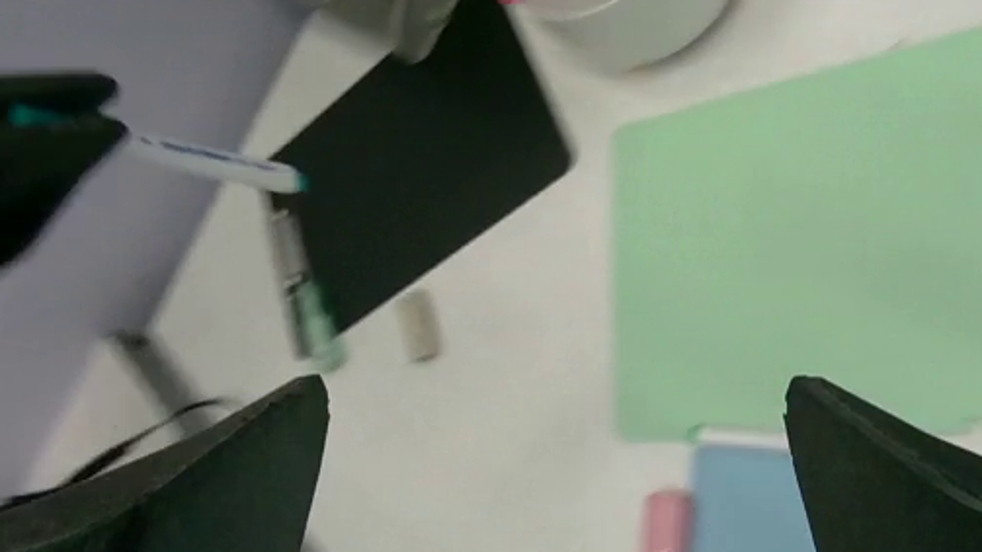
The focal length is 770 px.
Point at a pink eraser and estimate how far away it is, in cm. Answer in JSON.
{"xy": [668, 508], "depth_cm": 44.8}
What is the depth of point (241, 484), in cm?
10.9
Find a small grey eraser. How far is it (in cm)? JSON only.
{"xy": [418, 318], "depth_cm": 60.0}
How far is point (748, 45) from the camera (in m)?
0.491
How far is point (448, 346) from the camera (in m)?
0.580
